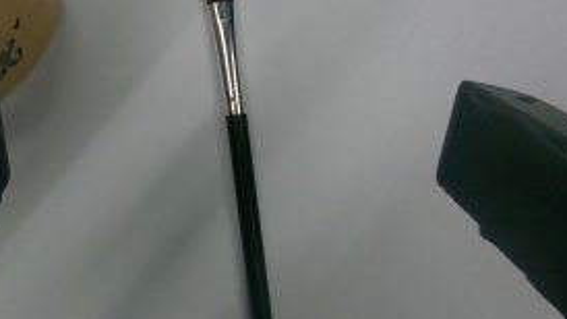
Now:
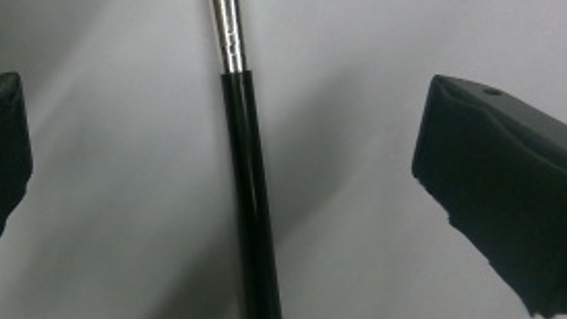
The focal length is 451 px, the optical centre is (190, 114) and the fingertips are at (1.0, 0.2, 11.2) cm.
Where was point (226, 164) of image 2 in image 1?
[229, 180]
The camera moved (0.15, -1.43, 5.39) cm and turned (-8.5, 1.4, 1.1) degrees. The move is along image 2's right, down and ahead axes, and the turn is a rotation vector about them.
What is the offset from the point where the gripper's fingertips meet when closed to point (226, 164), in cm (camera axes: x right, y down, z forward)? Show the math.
Same point in image 1: (229, 180)
Lens distortion: small
Corrected for the turn = (229, 180) rotated by (8.5, -1.4, -1.1) degrees = (218, 112)
Disparity in y = 112 - 164 = -52 px
Pixels from centre = 112 - 114 = -2 px
Depth = (focal length * move down - pixels from centre * move ahead) / disparity = (451 * (-1.43) - (-2) * 5.39) / (-52) = (-644.93 - (-10.78)) / (-52) = -634.15 / (-52) = 12.2 cm
Right of the camera = (x - centre x) * depth / focal length = (226 - 190) * 12.2 / 451 = 1.0 cm
Down from the camera = (y - centre y) * depth / focal length = (164 - 114) * 12.2 / 451 = 1.4 cm
From the fingertips = (right, down, depth) - fingertips = (1.0, 1.4, 12.2) - (1.0, 0.2, 11.2) = (0.0, 1.2, 1.0) cm
Between the fingers? maybe
